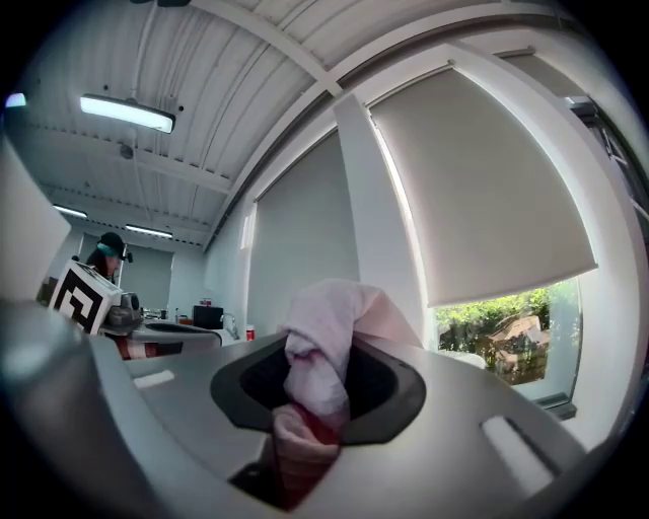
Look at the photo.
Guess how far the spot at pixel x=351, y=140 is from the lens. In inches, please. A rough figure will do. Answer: 30
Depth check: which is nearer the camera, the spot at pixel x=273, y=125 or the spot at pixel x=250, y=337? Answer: spot at pixel x=250, y=337
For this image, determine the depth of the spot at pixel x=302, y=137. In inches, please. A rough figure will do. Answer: 47
